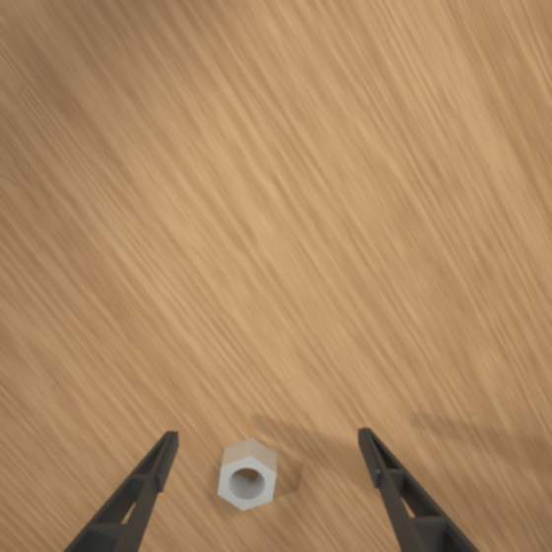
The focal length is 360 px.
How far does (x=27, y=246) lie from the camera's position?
0.160m

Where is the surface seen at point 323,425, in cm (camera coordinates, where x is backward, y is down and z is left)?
(-17.8, 7.3, -2.3)

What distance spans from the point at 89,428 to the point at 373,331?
0.145 m

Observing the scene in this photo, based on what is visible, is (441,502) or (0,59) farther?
(441,502)

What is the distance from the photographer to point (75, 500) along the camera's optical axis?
0.609ft

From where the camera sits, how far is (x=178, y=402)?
17.5 cm

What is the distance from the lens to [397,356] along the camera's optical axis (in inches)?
6.73

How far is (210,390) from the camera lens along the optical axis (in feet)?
0.571

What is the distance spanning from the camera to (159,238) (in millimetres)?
160

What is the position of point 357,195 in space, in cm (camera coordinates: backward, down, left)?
(-15.7, -3.5, -3.5)

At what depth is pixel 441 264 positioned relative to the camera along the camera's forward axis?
0.533 ft

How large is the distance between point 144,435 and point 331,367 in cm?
9.8

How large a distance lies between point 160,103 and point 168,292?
79 millimetres

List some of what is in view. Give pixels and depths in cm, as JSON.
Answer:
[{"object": "nut", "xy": [243, 486], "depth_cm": 17.8}]

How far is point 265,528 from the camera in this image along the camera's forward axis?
18.9 cm

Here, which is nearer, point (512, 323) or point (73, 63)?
point (73, 63)
